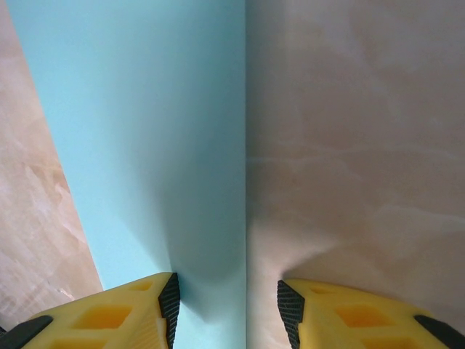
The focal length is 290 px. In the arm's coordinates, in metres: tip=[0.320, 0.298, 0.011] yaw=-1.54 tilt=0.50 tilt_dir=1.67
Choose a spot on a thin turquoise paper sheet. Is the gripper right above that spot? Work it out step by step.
Thin turquoise paper sheet: pixel (139, 79)
Spot straight below the gripper: (240, 276)
Error right in the image: about -0.032 m
Error up in the image: about 0.062 m
Image right, in the arm's axes = (cos(yaw), sin(yaw)) = (cos(-1.54), sin(-1.54)) = (0.031, -1.000)
Image up, in the arm's axes = (-sin(yaw), cos(yaw)) = (1.000, 0.031)
Move = error right * image right + error up * image up = -0.032 * (0.031, -1.000) + 0.062 * (1.000, 0.031) = (0.061, 0.034) m
Goal = tip + move = (0.320, 0.298) + (0.061, 0.034) = (0.381, 0.332) m
Length of the move = sqrt(0.061^2 + 0.034^2) = 0.070 m
Lined up (within 0.02 m)? 0.070 >= 0.02, so no
